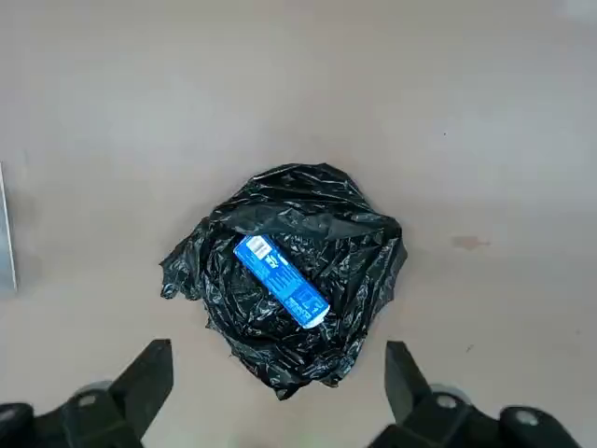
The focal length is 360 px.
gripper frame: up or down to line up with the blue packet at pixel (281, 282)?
down
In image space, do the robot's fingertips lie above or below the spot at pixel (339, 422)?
above
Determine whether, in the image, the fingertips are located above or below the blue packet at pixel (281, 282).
below
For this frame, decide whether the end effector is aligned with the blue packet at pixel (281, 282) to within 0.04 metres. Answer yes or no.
no
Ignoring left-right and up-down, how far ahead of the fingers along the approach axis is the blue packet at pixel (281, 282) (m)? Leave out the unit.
0.419
